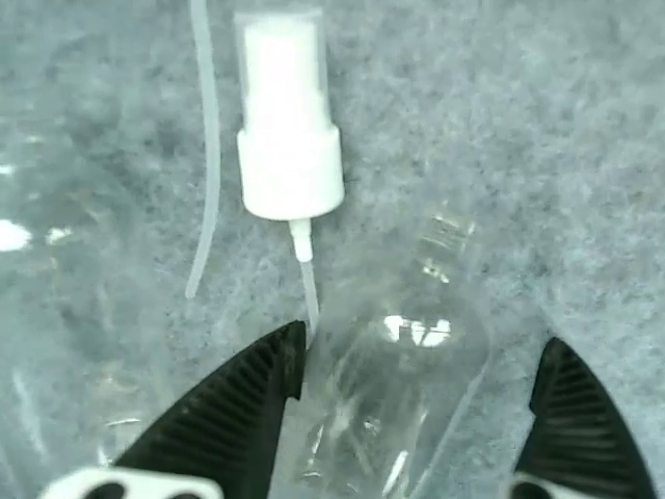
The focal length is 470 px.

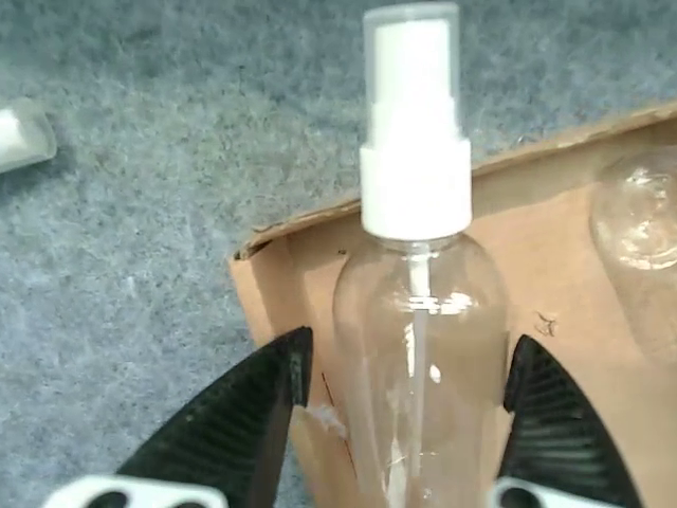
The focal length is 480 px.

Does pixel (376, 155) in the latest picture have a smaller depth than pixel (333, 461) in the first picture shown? yes
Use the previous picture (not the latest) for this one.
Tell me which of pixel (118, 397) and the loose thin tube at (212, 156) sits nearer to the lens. the loose thin tube at (212, 156)
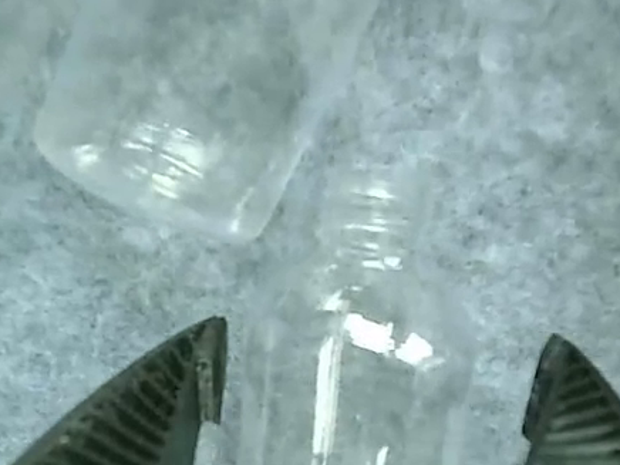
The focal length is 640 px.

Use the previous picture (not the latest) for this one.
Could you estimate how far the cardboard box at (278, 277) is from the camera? 5.2in
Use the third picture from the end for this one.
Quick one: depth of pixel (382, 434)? 6.1in
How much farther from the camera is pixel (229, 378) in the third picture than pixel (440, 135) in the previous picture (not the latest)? 2.0in
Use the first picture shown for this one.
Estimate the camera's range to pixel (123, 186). 4.8in
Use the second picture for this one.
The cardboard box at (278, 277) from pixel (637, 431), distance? 5.4in
